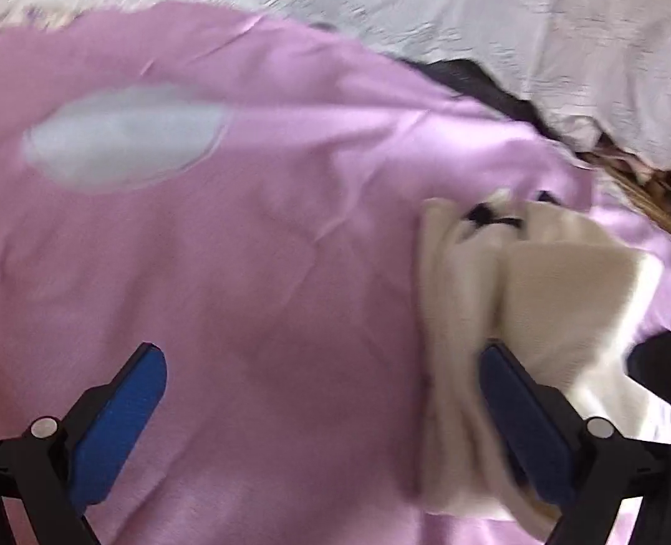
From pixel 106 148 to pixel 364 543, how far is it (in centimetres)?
26.2

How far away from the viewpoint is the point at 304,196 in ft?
0.783

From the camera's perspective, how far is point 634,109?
0.426 meters

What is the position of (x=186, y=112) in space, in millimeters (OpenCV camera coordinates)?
(-105, -111, 239)

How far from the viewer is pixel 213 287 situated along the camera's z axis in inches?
7.22

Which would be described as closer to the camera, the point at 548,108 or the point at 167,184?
the point at 167,184

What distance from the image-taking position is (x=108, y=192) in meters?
0.194

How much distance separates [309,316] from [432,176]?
7.48 inches

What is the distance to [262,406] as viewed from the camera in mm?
155

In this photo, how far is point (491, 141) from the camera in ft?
1.285

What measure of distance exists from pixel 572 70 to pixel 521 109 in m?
0.111

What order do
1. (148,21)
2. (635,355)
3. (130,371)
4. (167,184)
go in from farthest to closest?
1. (148,21)
2. (167,184)
3. (635,355)
4. (130,371)

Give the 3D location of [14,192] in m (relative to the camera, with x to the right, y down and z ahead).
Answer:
(-0.193, -0.043, 0.168)

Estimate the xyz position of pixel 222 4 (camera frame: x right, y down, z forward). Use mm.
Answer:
(-147, -350, 400)

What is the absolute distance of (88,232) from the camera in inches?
6.86

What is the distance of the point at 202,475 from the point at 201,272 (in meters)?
0.100

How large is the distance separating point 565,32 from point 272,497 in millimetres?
632

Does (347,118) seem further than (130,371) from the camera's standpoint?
Yes

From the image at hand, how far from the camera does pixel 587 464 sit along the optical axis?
58mm

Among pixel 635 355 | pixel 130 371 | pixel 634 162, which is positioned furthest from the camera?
pixel 634 162

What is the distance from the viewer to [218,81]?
30.3 centimetres

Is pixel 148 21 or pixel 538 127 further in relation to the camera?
pixel 538 127

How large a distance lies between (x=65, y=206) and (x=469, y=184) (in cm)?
32.9
